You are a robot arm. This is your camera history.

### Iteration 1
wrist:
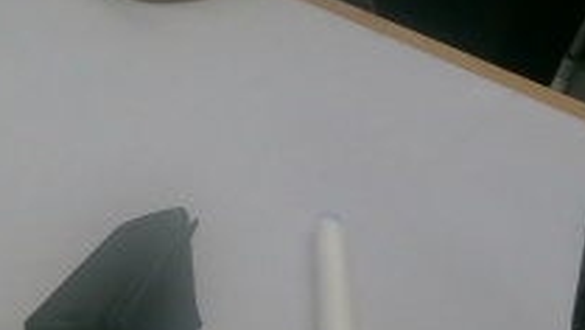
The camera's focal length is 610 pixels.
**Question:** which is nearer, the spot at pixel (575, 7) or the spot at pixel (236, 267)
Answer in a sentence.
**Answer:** Of the spot at pixel (575, 7) and the spot at pixel (236, 267), nearest the camera position is the spot at pixel (236, 267).

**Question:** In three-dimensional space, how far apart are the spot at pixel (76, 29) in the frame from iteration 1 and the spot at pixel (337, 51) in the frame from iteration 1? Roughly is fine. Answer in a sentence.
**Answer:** In the real scene, the spot at pixel (76, 29) in the frame from iteration 1 and the spot at pixel (337, 51) in the frame from iteration 1 are separated by 17 centimetres, point to point.


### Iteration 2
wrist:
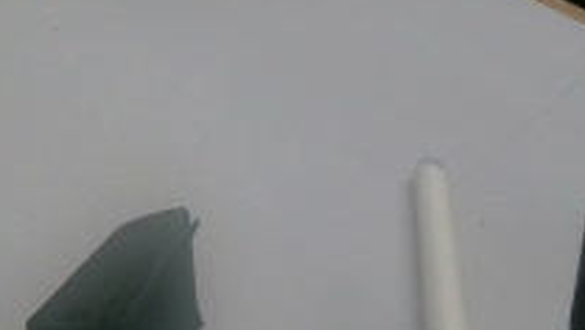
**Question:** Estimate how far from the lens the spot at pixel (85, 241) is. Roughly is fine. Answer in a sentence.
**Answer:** From where the picture was taken, the spot at pixel (85, 241) is about 18 centimetres away.

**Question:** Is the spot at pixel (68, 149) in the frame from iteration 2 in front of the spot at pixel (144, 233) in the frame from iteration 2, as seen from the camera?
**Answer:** no

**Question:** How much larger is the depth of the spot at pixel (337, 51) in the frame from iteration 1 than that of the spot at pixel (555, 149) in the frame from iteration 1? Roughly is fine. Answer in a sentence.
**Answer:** Subtracting the depth of the spot at pixel (555, 149) in the frame from iteration 1 from that of the spot at pixel (337, 51) in the frame from iteration 1 gives 7 centimetres.

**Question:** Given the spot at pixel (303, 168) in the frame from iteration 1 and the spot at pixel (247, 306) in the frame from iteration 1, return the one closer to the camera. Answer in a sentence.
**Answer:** Comparing how far the spot at pixel (303, 168) in the frame from iteration 1 and the spot at pixel (247, 306) in the frame from iteration 1 are from the camera, the nearer is the spot at pixel (247, 306) in the frame from iteration 1.

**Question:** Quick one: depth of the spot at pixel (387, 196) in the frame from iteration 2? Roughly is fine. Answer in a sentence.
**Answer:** Seen from the camera, the spot at pixel (387, 196) in the frame from iteration 2 lies at a depth of 22 centimetres.

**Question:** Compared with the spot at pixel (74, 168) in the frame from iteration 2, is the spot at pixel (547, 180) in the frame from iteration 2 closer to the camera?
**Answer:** no

